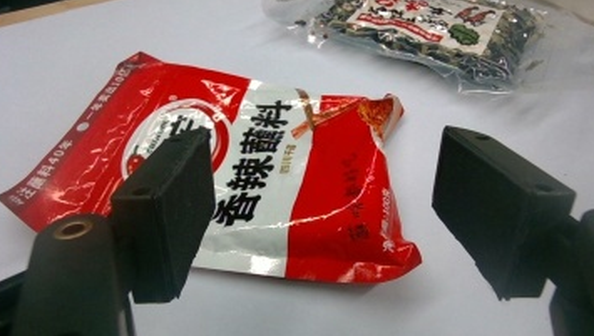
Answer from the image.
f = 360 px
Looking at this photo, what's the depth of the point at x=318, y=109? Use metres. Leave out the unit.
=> 0.254
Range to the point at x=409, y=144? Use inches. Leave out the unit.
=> 9.7
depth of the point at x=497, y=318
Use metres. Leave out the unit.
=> 0.172
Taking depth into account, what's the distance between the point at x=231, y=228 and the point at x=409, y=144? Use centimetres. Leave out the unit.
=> 13.3
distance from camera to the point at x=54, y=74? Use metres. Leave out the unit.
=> 0.301
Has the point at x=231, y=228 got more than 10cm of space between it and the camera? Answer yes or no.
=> yes
